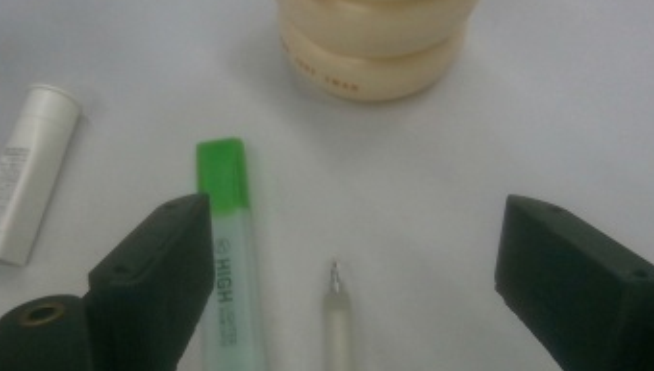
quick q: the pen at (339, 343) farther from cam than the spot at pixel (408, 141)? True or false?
False.
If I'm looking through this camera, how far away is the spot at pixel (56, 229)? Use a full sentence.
Seen from the camera, the spot at pixel (56, 229) lies at a depth of 19.9 centimeters.
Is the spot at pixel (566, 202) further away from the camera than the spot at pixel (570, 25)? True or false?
False.
